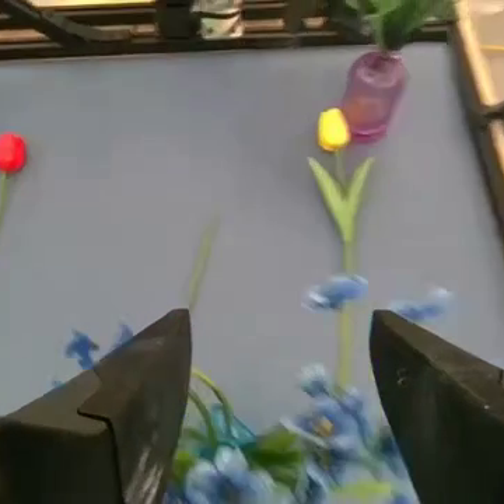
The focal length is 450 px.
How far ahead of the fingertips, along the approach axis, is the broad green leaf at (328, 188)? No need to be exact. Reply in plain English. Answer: Roughly 421 millimeters.
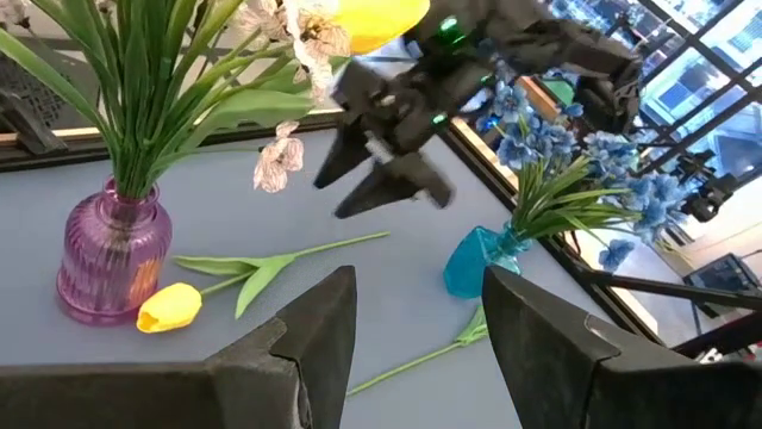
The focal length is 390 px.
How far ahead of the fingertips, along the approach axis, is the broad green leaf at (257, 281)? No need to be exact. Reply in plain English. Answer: Roughly 234 millimeters.
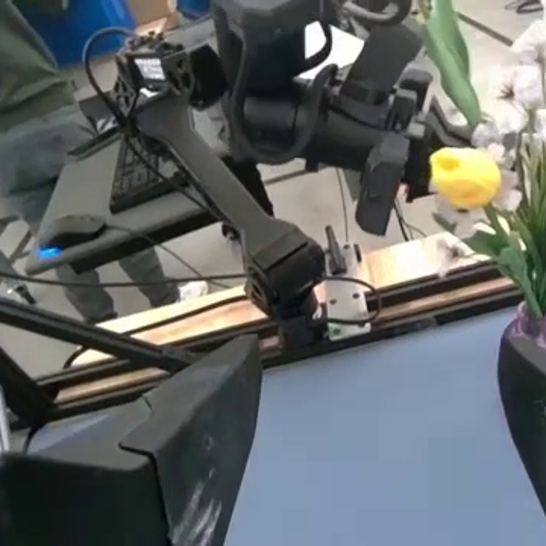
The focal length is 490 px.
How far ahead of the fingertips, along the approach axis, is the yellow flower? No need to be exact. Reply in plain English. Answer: Roughly 177 millimeters.
